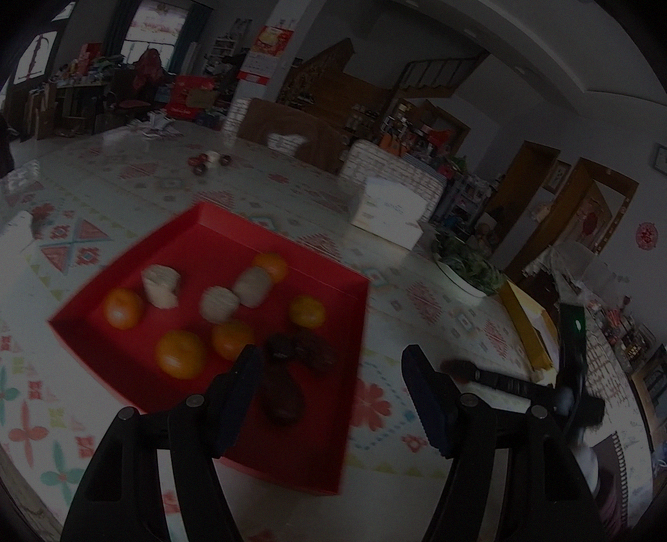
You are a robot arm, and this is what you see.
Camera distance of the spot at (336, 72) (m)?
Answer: 3.384 m
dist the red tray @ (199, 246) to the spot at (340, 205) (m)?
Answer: 0.353 m
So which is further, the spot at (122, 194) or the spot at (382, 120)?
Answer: The spot at (382, 120)
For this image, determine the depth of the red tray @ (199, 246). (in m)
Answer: 0.269 m
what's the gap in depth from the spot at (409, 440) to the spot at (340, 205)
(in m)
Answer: 0.349 m
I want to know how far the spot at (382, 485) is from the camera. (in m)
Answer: 0.157 m
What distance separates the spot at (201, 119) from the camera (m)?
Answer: 1.940 m
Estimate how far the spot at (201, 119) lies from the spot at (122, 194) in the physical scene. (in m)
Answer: 2.437 m
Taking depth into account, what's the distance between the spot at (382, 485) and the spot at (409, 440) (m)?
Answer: 0.056 m
